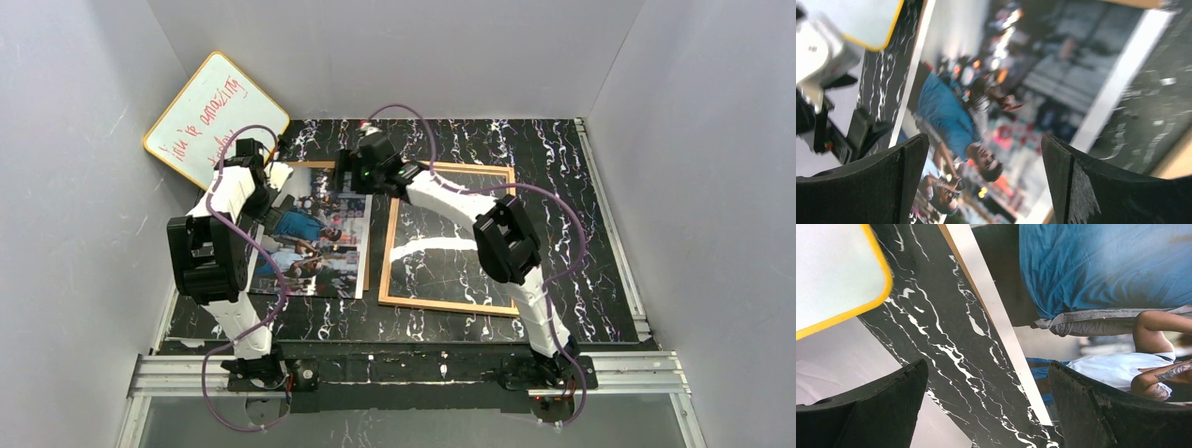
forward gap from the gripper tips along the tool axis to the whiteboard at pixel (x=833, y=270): 48 mm.
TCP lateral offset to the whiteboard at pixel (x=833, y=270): 112 mm left.
